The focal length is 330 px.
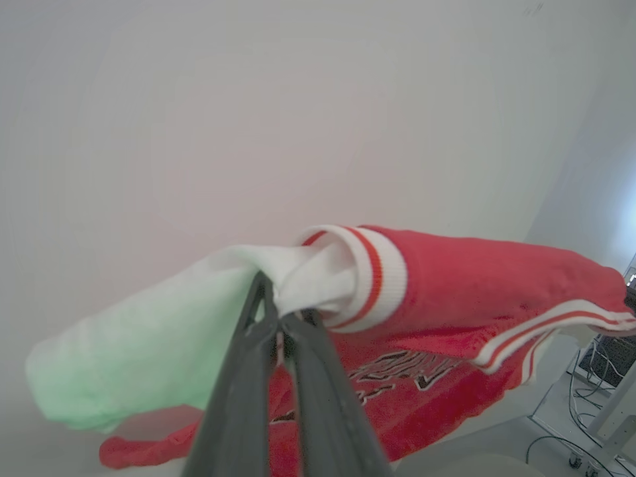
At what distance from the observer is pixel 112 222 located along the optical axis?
0.236m

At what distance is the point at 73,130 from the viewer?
0.672 feet

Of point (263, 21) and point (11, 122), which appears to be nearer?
point (11, 122)

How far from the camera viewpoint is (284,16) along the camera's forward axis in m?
0.254

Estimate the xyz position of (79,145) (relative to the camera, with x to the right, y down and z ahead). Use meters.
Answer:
(-0.168, -0.066, 0.210)

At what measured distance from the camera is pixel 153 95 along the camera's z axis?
0.735 ft

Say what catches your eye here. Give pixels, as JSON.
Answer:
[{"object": "bright red jersey shirt", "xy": [485, 279]}]

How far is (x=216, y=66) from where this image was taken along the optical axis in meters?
0.241

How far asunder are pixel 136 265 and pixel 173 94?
0.139 meters

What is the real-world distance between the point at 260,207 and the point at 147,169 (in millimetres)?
102

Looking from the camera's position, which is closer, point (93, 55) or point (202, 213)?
point (93, 55)

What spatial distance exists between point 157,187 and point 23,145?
0.296 feet

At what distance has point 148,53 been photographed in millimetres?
214

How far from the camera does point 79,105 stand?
0.663 feet

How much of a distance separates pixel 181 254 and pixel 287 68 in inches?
7.18

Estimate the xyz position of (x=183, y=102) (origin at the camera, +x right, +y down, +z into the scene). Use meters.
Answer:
(-0.103, -0.104, 0.237)

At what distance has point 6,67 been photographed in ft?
0.574

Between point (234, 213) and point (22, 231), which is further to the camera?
point (234, 213)
